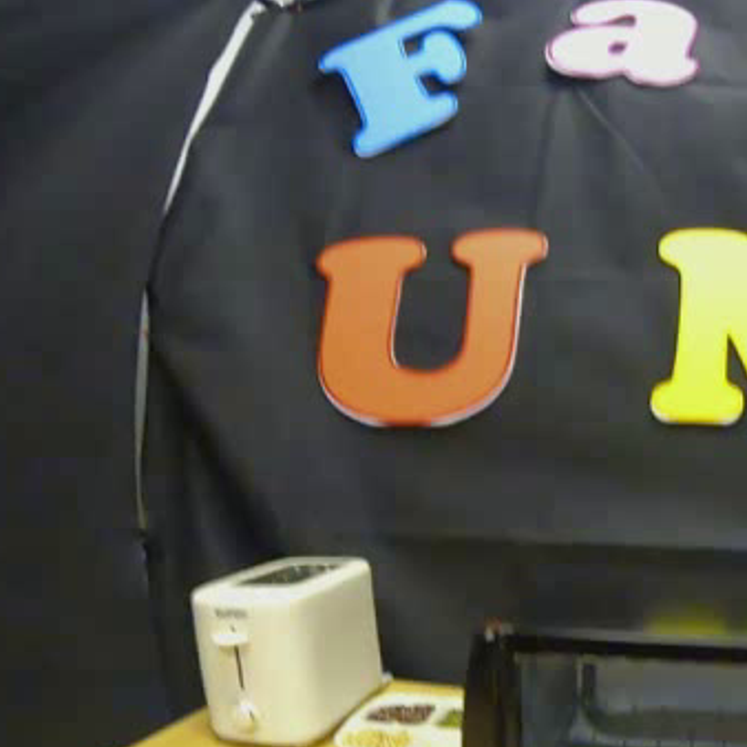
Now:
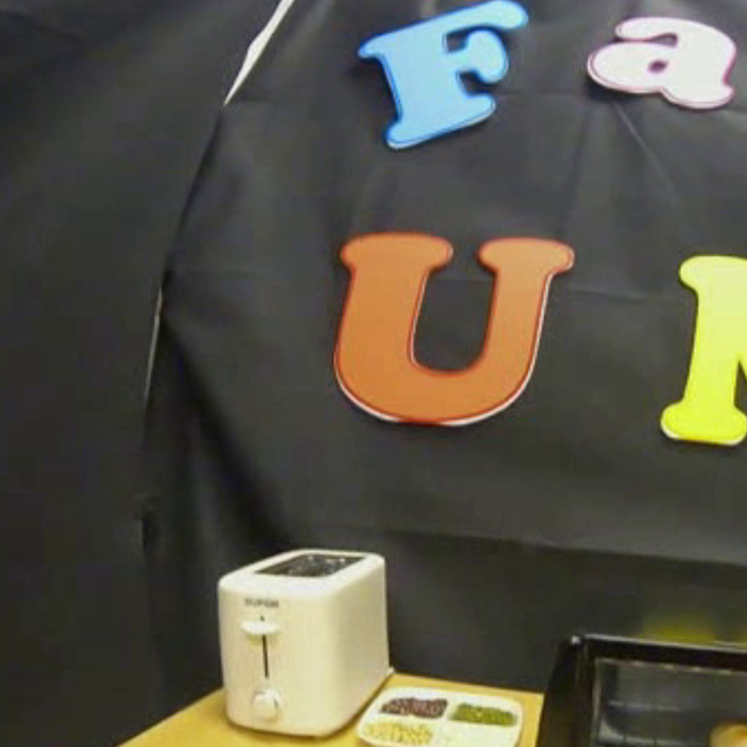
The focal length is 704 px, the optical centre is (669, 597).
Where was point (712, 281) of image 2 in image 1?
[694, 256]
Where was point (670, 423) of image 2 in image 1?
[661, 405]
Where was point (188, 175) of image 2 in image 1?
[162, 202]
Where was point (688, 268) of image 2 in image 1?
[667, 245]
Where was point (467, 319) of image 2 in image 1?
[445, 316]
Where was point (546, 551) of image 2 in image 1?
[542, 547]
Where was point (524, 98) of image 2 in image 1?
[486, 93]
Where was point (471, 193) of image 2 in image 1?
[441, 192]
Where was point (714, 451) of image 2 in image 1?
[710, 432]
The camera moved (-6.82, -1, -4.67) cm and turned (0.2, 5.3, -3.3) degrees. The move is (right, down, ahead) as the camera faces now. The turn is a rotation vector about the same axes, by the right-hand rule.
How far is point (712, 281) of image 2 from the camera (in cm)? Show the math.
Same point in image 1: (694, 256)
Lens distortion: too large to triangulate
Depth ≈ 79.7 cm
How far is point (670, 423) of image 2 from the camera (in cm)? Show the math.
Same point in image 1: (661, 405)
Lens distortion: too large to triangulate
Depth ≈ 81.9 cm
